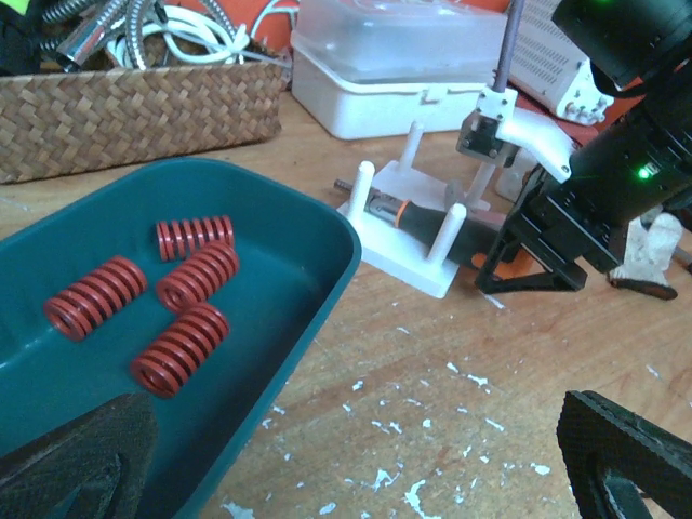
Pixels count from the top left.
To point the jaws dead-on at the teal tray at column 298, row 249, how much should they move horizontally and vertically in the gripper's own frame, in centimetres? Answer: The in-plane displacement from the gripper axis to the teal tray at column 298, row 249 amounts to 4 cm left and 6 cm down.
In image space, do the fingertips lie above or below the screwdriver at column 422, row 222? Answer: In the frame, the fingertips are below the screwdriver at column 422, row 222.
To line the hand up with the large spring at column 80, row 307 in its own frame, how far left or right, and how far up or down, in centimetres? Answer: Shift 16 cm left and 5 cm down.
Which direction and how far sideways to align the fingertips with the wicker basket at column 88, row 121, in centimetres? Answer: Maybe 22 cm left.
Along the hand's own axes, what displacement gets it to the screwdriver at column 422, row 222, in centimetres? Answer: Shift 6 cm right, 5 cm down and 27 cm forward.
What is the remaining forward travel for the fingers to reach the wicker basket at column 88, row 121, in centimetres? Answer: 28 cm in the pointing direction.
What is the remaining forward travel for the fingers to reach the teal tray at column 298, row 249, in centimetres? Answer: I'd say 22 cm.
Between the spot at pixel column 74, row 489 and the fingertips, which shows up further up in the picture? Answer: In the picture, the fingertips appear further up.
